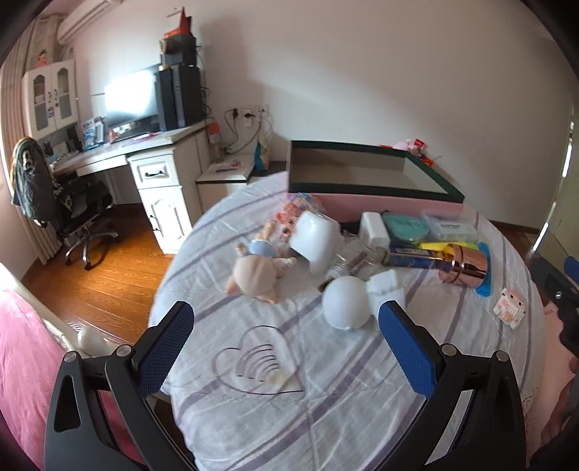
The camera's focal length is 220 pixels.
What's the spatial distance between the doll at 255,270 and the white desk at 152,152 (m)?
1.030
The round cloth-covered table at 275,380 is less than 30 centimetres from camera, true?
yes
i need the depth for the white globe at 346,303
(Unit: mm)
160
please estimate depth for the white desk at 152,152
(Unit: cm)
89.0
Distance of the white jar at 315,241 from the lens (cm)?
21.6
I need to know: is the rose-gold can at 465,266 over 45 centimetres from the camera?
no
